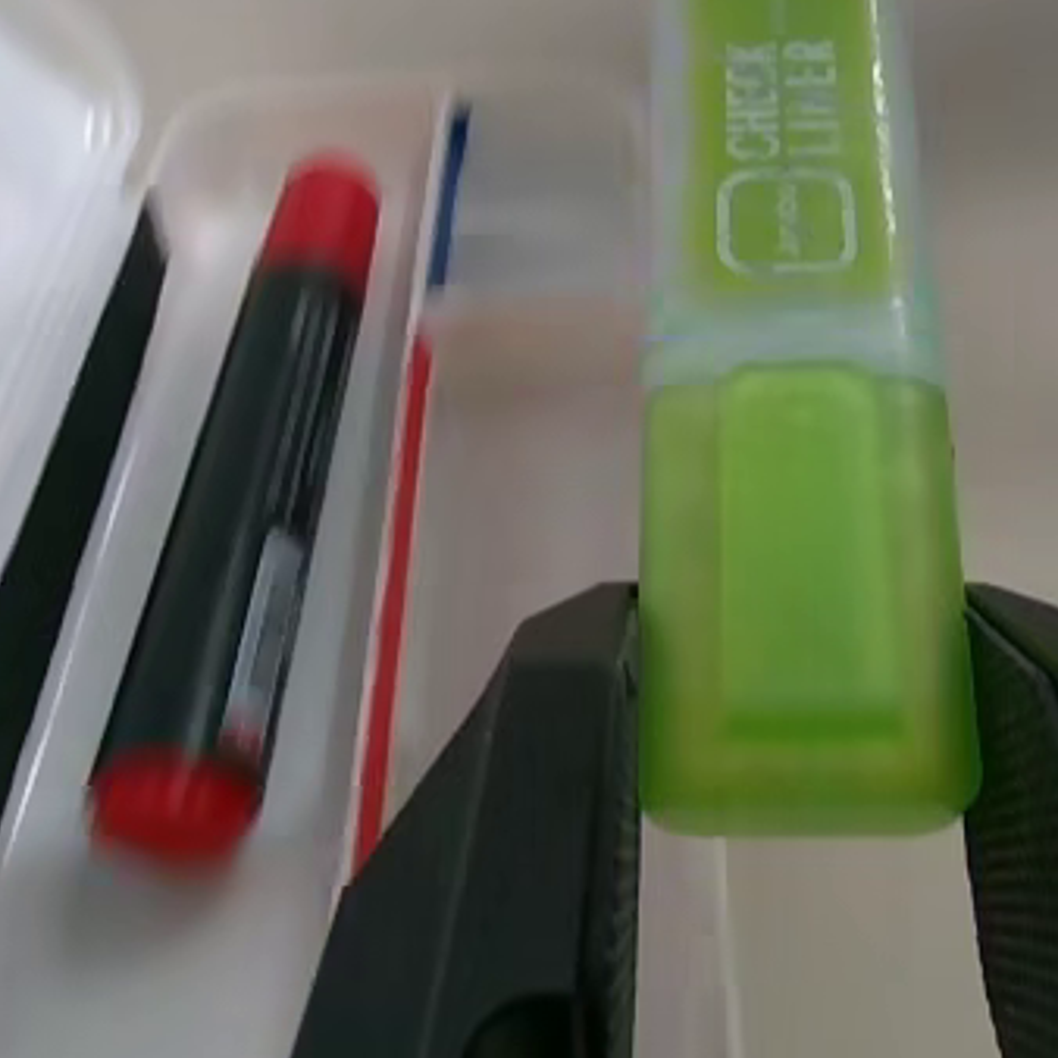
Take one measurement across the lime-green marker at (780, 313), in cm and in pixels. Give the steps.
Real span ≈ 2.4 cm
Edges: (649, 313), (934, 313)
Span in the image = 934 - 649 = 285 px
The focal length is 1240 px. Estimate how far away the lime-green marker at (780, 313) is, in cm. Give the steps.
Depth = focal length * real span / span in the image = 1240 * 2.4 / 285 = 10.4 cm
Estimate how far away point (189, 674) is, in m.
0.145
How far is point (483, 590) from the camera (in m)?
0.169
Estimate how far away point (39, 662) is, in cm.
16.1
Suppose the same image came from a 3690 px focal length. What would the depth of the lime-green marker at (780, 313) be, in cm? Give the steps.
Depth = focal length * real span / span in the image = 3690 * 2.4 / 285 = 31.1 cm
